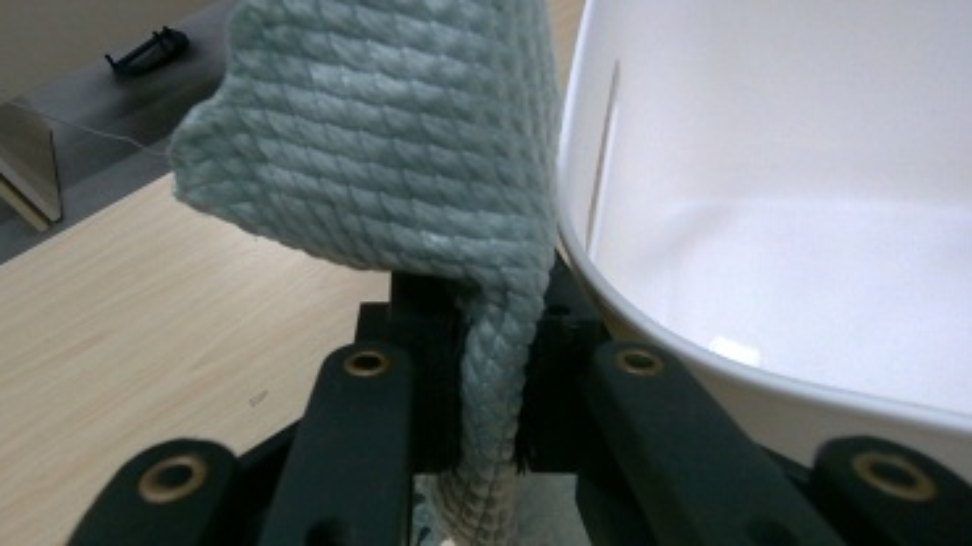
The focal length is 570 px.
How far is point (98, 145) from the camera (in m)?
1.692
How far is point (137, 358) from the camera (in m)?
0.283
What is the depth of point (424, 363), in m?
0.079
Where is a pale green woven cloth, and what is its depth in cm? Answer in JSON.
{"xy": [366, 145], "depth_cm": 7.2}
